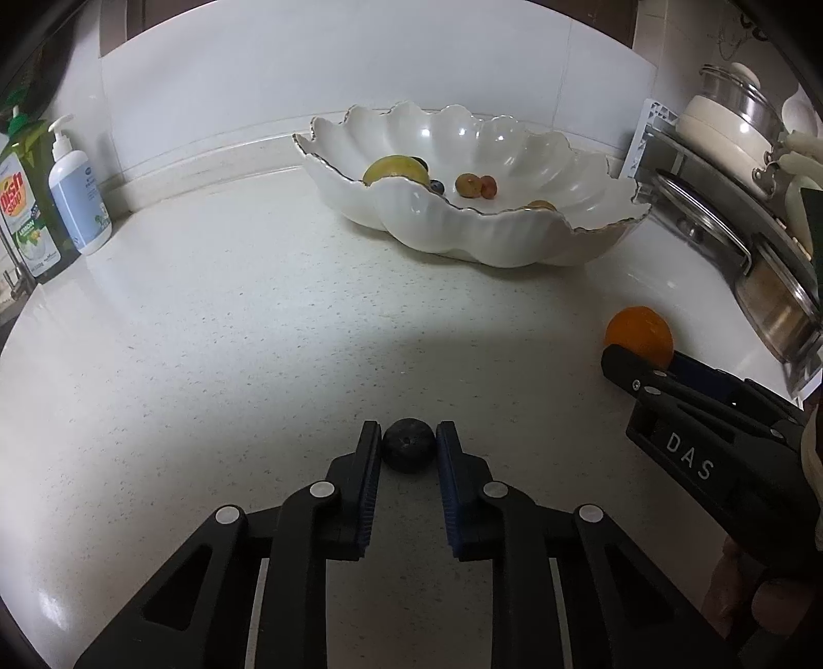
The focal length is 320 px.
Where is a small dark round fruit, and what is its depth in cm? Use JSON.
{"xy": [408, 451], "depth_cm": 11.4}
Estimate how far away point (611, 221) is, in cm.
19.1
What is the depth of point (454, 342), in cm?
16.3
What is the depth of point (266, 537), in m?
0.062
